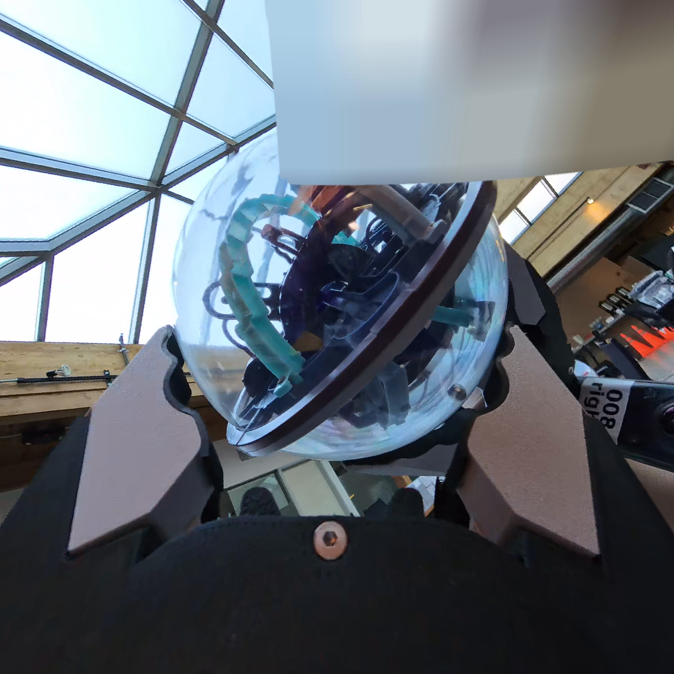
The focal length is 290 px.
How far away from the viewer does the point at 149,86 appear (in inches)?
108.24

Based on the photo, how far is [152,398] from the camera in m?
0.085

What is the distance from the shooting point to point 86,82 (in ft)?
7.742

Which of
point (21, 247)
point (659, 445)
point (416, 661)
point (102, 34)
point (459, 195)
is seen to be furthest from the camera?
point (21, 247)

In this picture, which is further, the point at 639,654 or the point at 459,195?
the point at 459,195

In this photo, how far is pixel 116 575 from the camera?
49 mm

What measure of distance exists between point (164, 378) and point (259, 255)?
1.97 inches

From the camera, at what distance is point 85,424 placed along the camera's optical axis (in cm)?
7.7

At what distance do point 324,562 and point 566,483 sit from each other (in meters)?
0.053

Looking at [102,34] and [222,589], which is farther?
[102,34]

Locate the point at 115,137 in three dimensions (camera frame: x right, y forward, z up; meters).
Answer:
(-2.105, 2.804, 1.900)

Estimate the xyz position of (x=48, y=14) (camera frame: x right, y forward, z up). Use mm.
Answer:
(-1942, 1985, 2176)

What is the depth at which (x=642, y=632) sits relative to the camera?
1.68 inches

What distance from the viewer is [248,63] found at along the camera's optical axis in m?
3.283

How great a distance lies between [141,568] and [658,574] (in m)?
0.086

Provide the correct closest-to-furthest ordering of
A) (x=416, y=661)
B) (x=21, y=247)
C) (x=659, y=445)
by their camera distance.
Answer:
(x=416, y=661) < (x=659, y=445) < (x=21, y=247)

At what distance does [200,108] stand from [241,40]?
807mm

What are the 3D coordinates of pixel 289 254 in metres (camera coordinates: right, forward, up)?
(-0.016, 0.099, 0.028)

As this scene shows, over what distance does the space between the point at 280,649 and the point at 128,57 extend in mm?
3850

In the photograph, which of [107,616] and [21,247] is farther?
[21,247]

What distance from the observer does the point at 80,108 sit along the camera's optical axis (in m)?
2.446

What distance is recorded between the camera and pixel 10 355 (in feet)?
8.894

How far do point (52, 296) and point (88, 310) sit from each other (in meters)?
0.347
